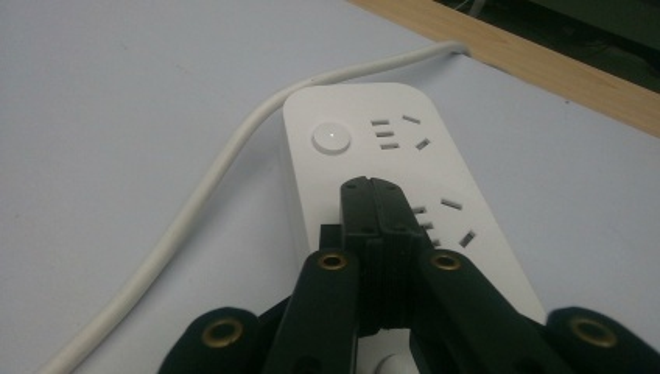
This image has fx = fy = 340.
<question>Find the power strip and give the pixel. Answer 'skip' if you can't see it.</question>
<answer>column 389, row 167</answer>
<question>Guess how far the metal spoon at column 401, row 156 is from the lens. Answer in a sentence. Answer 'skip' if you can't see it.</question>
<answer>skip</answer>
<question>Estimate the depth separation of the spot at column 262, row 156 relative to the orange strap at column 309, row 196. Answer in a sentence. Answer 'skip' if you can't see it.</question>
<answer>skip</answer>
